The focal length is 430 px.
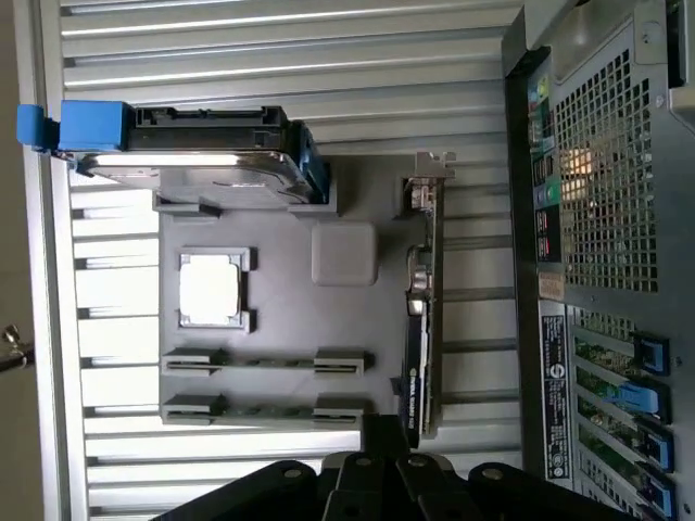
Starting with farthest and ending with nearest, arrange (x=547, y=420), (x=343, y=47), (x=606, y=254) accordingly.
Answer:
(x=343, y=47), (x=547, y=420), (x=606, y=254)

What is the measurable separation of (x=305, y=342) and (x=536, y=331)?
0.560 feet

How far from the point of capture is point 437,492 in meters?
0.091

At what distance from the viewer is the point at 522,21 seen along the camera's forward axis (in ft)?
0.905

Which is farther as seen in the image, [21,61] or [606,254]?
[21,61]

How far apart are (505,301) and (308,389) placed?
16.5cm

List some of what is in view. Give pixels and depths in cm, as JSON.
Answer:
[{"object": "ram", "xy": [266, 360], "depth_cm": 32.7}]

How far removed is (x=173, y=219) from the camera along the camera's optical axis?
32.9 cm

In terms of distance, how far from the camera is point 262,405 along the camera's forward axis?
329 mm

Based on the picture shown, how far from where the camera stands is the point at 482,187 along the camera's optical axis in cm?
32.7

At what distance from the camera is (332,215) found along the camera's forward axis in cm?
32.0

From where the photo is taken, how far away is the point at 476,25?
0.324 metres

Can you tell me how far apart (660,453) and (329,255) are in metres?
0.164

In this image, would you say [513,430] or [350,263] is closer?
[350,263]

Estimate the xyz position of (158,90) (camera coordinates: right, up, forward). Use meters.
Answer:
(-0.150, 0.139, 0.337)

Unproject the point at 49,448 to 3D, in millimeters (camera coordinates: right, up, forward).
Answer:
(-240, -148, 341)

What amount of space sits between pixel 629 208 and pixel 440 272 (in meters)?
0.100

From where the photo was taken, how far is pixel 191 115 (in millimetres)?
177
